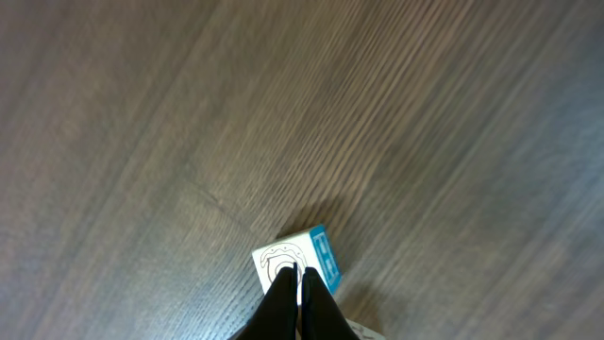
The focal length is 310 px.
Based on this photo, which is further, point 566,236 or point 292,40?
point 292,40

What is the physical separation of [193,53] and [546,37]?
0.639 feet

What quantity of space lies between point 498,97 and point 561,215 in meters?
0.060

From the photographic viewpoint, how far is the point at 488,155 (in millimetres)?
145

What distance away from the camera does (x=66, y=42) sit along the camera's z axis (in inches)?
9.39

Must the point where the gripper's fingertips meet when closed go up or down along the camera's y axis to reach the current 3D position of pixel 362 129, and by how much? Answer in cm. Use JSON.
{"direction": "up", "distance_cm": 5.6}

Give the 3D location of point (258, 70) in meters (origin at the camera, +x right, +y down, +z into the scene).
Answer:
(-0.025, -0.060, 0.185)

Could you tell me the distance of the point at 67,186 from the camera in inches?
8.88

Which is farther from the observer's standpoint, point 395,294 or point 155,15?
point 155,15

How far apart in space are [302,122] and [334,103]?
21 millimetres

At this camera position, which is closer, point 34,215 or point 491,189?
point 491,189

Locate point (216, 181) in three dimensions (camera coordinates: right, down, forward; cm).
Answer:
(-5.0, 0.8, 18.8)

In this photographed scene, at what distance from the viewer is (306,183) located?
171 mm

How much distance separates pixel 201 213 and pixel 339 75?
11.7 cm

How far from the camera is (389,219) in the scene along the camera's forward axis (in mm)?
156

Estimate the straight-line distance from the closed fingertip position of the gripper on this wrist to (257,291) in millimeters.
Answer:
90

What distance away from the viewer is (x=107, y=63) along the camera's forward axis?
0.223m

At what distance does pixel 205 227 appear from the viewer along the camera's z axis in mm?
188

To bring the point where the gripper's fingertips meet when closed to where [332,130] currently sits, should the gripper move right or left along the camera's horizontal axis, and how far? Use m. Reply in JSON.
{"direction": "right", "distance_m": 0.019}

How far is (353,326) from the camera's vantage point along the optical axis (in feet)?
0.513

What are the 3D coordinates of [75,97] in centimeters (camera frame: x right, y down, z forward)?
(-17.0, -5.4, 23.0)

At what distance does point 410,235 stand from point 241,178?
99mm

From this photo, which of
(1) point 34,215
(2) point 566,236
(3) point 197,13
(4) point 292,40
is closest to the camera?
(2) point 566,236

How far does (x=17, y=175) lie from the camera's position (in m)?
0.243

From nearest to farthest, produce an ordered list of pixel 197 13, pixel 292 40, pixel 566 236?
pixel 566 236, pixel 292 40, pixel 197 13

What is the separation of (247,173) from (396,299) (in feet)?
0.346

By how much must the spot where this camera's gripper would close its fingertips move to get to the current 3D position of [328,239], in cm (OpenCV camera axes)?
(1.6, 0.3, 7.0)
